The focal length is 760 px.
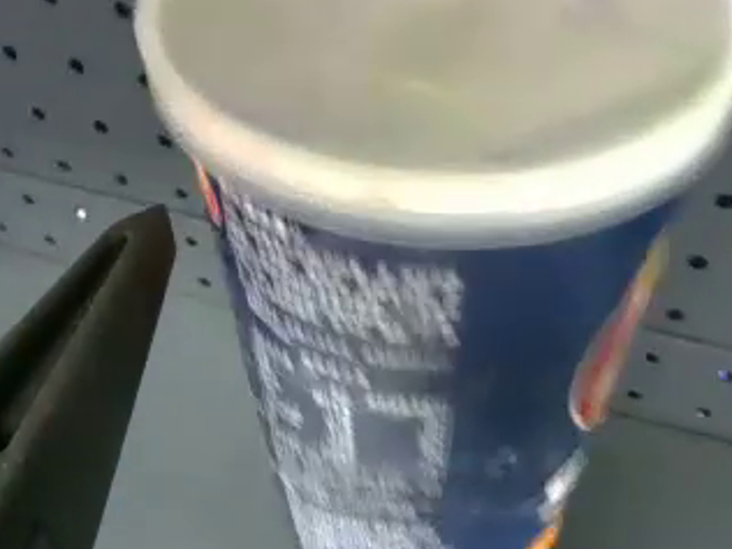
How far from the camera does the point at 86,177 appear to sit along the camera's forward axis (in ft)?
1.010

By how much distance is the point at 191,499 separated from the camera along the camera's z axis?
0.268 m

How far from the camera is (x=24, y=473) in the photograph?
0.076 metres

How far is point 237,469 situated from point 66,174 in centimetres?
13.8

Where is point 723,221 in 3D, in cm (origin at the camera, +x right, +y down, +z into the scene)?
(10.5, -1.6, 21.7)

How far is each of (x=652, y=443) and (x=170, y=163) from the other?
0.679ft

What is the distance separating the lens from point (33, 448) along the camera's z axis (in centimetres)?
7.9

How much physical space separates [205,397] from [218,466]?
0.101ft

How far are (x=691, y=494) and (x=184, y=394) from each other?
19.1 cm

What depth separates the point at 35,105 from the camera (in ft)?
0.954

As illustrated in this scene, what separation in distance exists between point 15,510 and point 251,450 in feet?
0.689

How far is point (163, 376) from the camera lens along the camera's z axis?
30.3 centimetres

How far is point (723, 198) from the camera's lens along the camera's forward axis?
0.711ft

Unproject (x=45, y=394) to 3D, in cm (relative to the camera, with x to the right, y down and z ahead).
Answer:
(-3.5, 1.3, 8.4)

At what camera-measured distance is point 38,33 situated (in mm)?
267

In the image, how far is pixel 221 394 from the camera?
0.973ft

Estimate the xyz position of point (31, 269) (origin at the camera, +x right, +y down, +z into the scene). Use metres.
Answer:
(-0.148, -0.002, 0.345)
